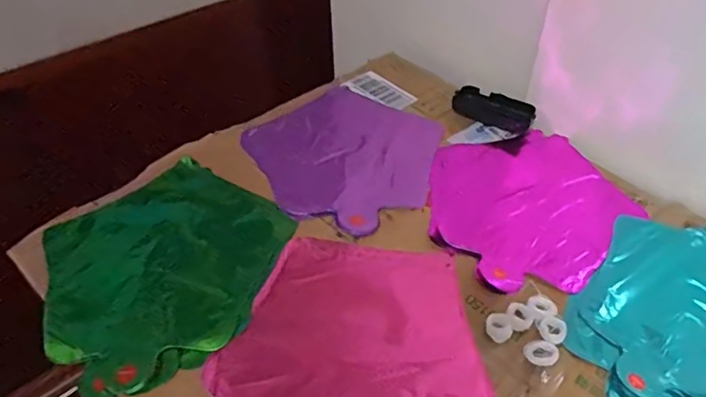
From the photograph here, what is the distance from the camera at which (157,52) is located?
97.4 centimetres

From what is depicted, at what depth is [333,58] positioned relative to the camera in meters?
1.164

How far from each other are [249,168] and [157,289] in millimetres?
181

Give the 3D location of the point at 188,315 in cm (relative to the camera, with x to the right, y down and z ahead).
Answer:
(-15.1, 10.9, 52.3)

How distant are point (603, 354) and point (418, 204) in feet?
0.831

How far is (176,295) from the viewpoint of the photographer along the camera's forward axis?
1.762ft

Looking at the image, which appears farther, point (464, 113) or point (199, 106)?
point (199, 106)

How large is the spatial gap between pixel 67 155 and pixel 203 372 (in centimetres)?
61.3

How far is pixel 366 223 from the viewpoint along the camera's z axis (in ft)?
1.975

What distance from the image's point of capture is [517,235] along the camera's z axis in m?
0.586

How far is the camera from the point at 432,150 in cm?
69.1

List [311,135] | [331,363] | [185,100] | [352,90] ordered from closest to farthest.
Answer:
1. [331,363]
2. [311,135]
3. [352,90]
4. [185,100]

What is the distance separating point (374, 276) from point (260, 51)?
68.8 centimetres

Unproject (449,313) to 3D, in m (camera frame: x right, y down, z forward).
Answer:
(0.093, 0.110, 0.513)

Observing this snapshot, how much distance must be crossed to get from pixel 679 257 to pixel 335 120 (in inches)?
17.69

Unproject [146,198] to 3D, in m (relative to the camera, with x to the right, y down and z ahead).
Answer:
(-0.231, 0.001, 0.639)

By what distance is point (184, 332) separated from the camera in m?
0.511

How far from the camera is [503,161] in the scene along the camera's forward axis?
2.236 feet

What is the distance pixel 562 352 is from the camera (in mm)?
480

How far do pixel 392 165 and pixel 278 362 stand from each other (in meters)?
0.285

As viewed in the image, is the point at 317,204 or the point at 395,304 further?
the point at 317,204

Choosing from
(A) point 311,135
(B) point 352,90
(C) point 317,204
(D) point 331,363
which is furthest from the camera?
(B) point 352,90

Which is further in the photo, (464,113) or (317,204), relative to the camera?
(464,113)
